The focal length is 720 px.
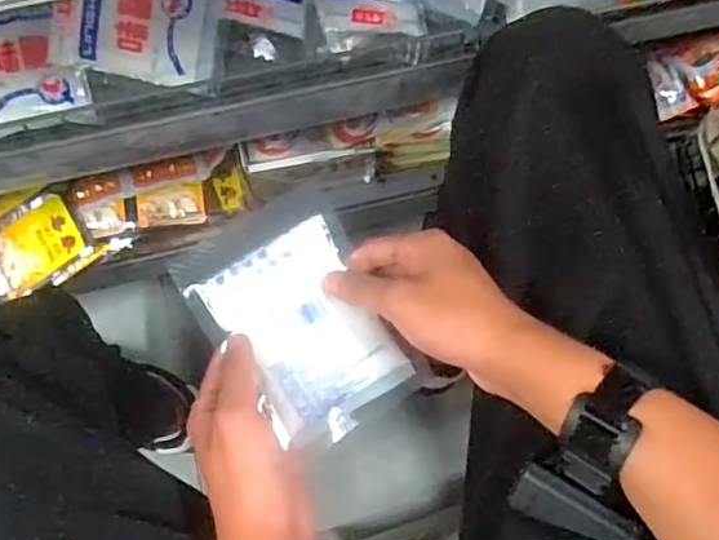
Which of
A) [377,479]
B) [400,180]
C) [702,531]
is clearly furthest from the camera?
[377,479]

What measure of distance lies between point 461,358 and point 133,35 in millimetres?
366

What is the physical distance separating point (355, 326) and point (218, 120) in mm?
245

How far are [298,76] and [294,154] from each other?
0.161 meters

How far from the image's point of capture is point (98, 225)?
2.516ft

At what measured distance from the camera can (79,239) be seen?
0.758 metres

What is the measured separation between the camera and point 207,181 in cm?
79.4

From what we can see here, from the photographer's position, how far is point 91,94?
0.583 meters

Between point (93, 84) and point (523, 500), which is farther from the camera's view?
point (93, 84)

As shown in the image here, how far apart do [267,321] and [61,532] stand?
7.66 inches

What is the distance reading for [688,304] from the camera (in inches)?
17.30

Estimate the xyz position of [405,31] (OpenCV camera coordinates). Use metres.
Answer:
(0.038, -0.197, 0.597)

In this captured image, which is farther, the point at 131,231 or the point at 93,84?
the point at 131,231

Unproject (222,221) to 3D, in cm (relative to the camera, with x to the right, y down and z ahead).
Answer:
(-15.9, -5.6, 83.7)

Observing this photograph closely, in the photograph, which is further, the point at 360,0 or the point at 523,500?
the point at 360,0

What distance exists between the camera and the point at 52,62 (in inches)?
22.41

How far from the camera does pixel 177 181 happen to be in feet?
2.587

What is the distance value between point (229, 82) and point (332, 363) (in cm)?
26.7

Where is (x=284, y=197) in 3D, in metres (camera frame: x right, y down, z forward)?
(-0.089, -0.086, 0.853)

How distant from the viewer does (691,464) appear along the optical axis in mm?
353

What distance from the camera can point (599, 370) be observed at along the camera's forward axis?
0.386 meters

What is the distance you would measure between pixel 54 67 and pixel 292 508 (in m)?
0.391

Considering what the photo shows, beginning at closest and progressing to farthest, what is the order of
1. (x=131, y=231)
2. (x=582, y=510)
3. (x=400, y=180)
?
(x=582, y=510) → (x=131, y=231) → (x=400, y=180)
